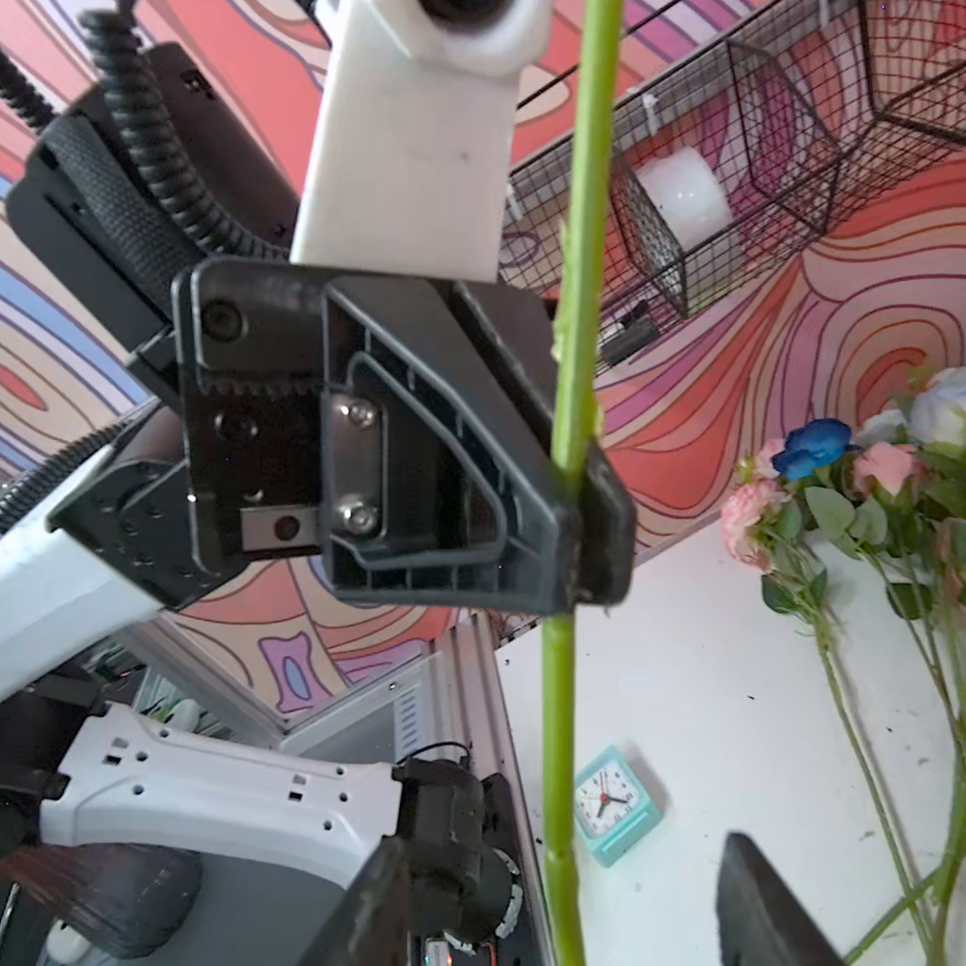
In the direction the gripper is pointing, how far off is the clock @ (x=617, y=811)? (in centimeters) 28
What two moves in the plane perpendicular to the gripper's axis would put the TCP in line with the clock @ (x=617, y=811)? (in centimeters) 6 right, 33 down
